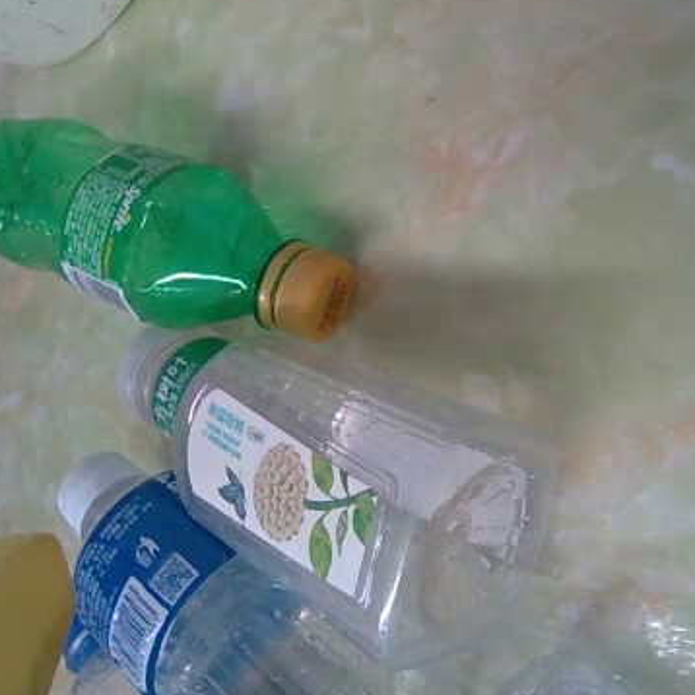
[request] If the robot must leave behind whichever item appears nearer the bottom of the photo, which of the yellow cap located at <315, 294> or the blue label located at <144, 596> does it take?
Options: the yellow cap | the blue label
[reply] the yellow cap
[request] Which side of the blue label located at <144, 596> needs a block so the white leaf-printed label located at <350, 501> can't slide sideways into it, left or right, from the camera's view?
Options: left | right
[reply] right
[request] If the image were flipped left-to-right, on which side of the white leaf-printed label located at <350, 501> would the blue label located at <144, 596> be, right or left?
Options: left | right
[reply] right
